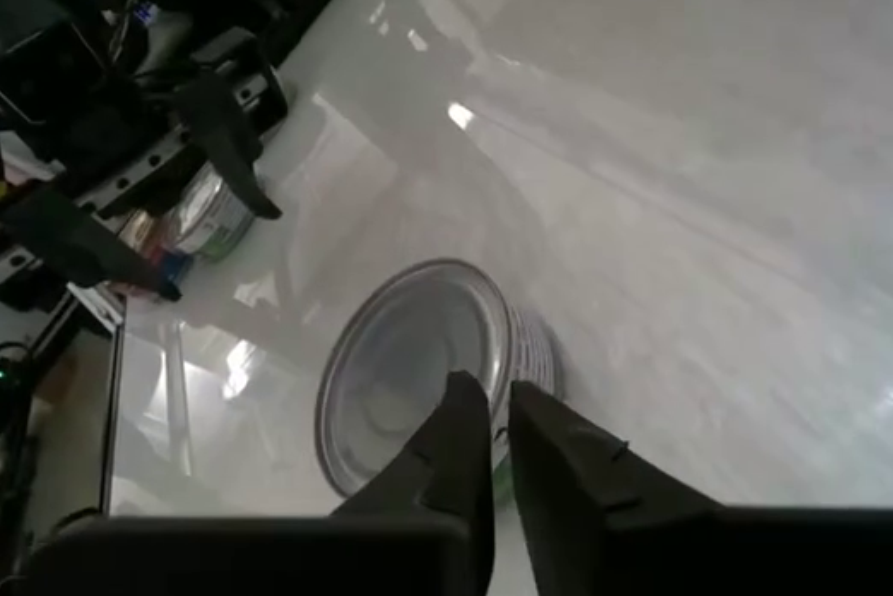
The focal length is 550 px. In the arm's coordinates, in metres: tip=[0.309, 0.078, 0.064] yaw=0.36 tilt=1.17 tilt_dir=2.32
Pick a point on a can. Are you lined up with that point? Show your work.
Can: pixel (211, 218)
Going straight down, the gripper lands at: (647, 486)
Gap right in the image ~ -0.269 m
Gap up in the image ~ 0.255 m
Image right, in the arm's axes = (cos(yaw), sin(yaw)) = (cos(0.36), sin(0.36)) = (0.936, 0.352)
Image up, in the arm's axes = (-sin(yaw), cos(yaw)) = (-0.352, 0.936)
Move = gap right * image right + gap up * image up = -0.269 * (0.936, 0.352) + 0.255 * (-0.352, 0.936) = (-0.342, 0.144) m
New position = tip + move = (0.309, 0.078) + (-0.342, 0.144) = (-0.033, 0.222) m
Distance to move = sqrt((-0.342)**2 + 0.144**2) = 0.371 m
Lined up (within 0.02 m)? 0.371 >= 0.02, so no
